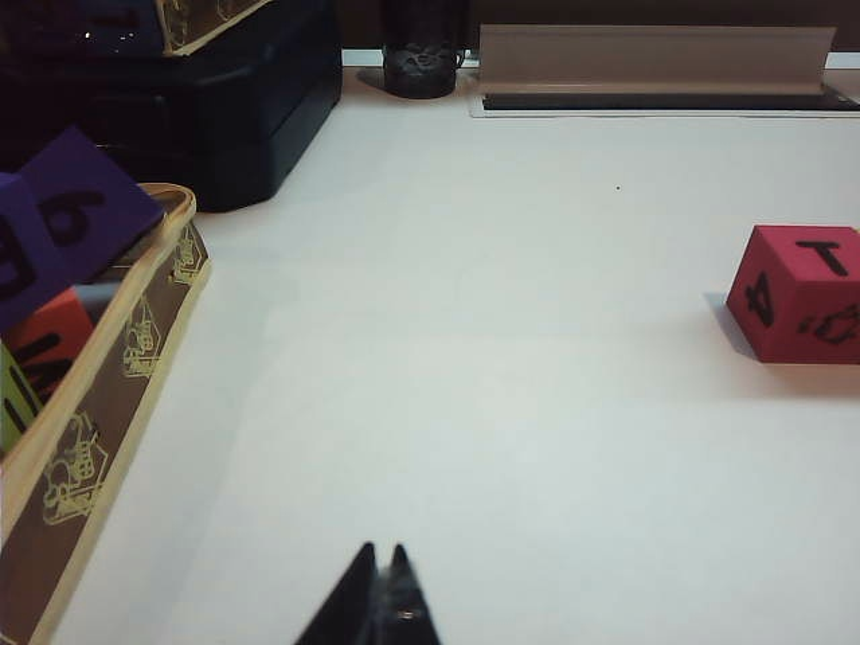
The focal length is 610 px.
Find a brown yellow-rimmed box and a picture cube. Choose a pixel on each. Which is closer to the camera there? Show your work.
Brown yellow-rimmed box: at (101, 415), depth ≈ 23.9 cm
Picture cube: at (798, 293), depth ≈ 27.9 cm
Compare the depths: 23.9 < 27.9
Closer to the camera: brown yellow-rimmed box
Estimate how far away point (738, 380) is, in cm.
29.4
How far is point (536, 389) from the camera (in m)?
0.29
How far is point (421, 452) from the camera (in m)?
0.26
